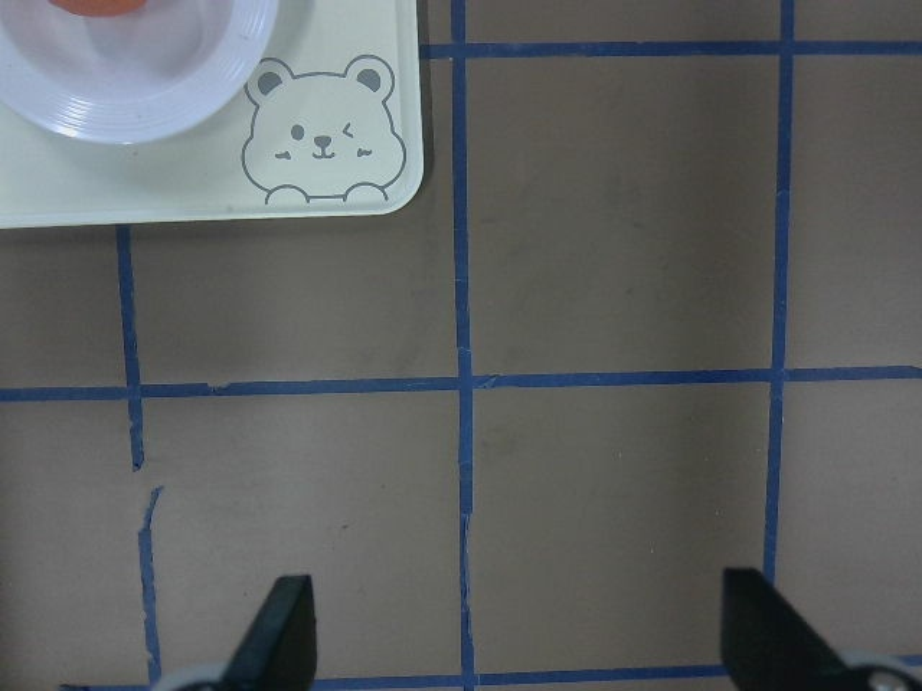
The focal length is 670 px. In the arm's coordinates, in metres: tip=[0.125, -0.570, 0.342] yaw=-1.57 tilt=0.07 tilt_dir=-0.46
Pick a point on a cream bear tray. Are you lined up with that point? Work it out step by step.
Cream bear tray: at (319, 137)
Where the gripper would land: (468, 399)
Error right in the image ≈ -0.103 m
Error up in the image ≈ 0.192 m
Image right, in the arm's axes = (cos(yaw), sin(yaw)) = (cos(-1.57), sin(-1.57)) = (0.001, -1.000)
Image up, in the arm's axes = (-sin(yaw), cos(yaw)) = (1.000, 0.001)
Move = error right × image right + error up × image up = -0.103 × (0.001, -1.000) + 0.192 × (1.000, 0.001) = (0.192, 0.103) m
Target = tip + move = (0.125, -0.570) + (0.192, 0.103) = (0.317, -0.467) m
Distance to move = √(0.192² + 0.103²) = 0.218 m
Lined up (within 0.02 m)? 0.218 ≥ 0.02, so no
